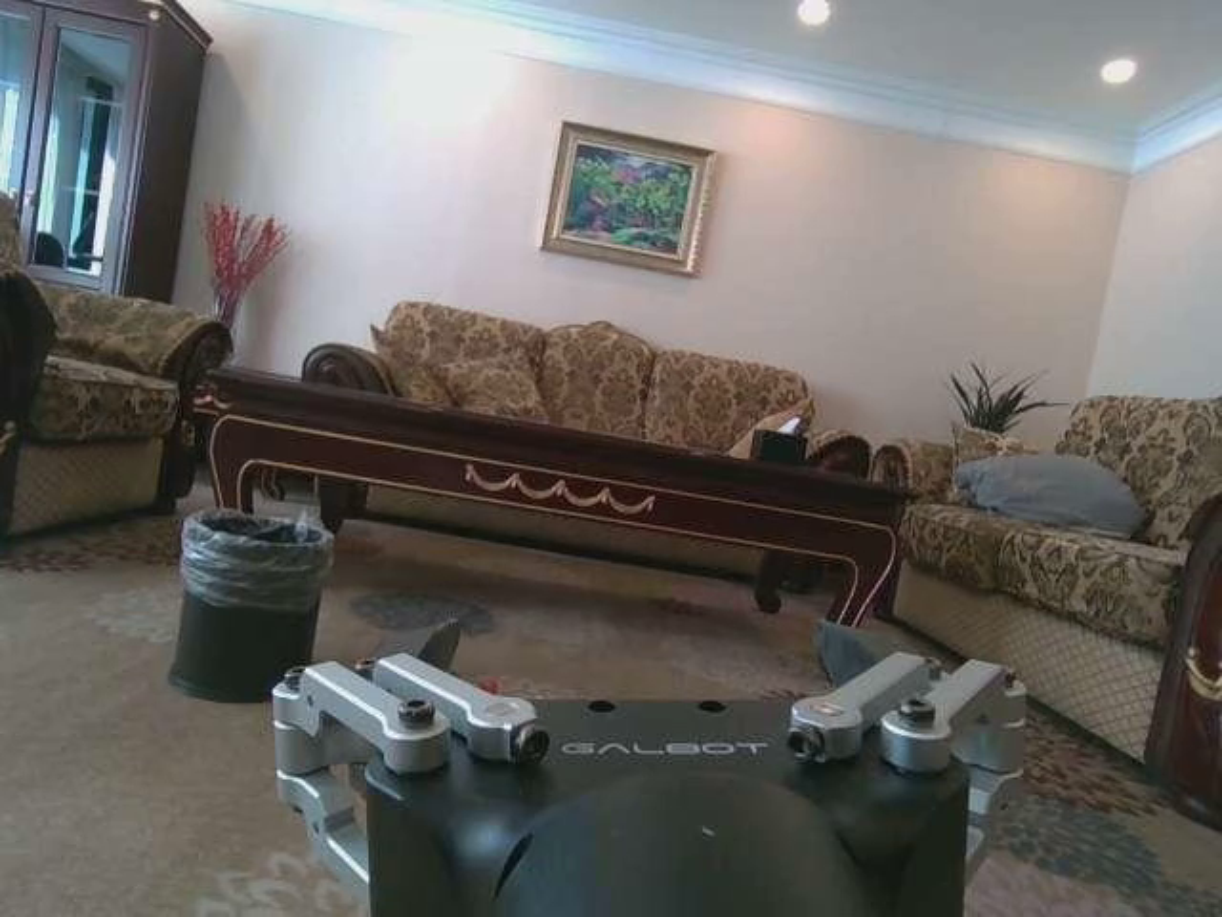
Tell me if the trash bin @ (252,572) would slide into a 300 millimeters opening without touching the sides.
Yes.
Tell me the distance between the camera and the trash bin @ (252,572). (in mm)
1172
